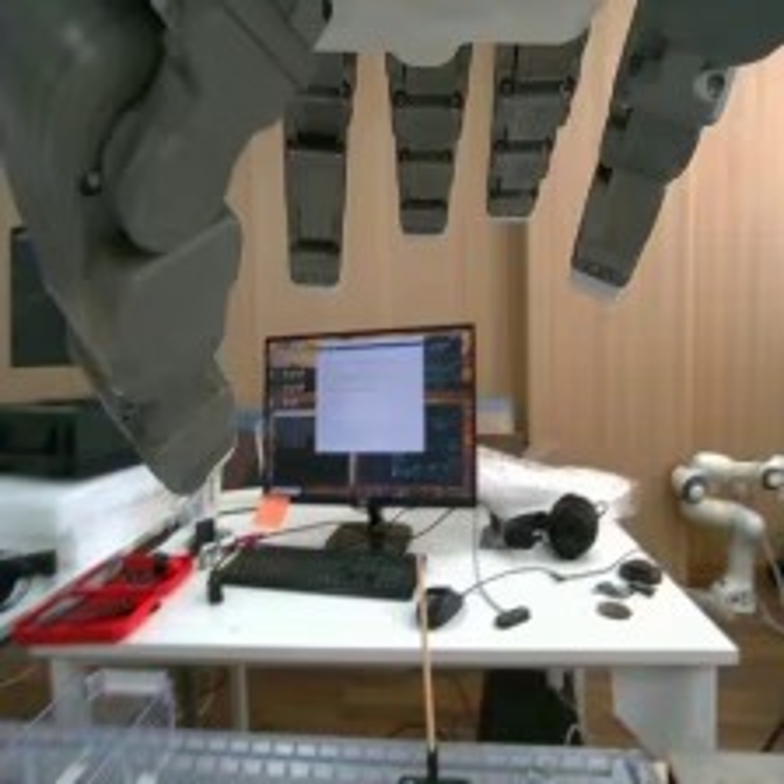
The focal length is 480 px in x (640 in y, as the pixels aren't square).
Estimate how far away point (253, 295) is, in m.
2.919
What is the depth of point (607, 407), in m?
2.557
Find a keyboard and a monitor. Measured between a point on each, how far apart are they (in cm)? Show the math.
Keyboard: pixel (316, 572), depth ≈ 100.4 cm
Monitor: pixel (369, 421), depth ≈ 115.9 cm
Difference in the image plane ≈ 25.1 cm
Depth difference = 115.9 − 100.4 = 15.5 cm
Straight-line distance = √(difference in the image plane² + depth difference²) = √(25.1² + 15.5²) = 29.5 cm
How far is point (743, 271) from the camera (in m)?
2.595
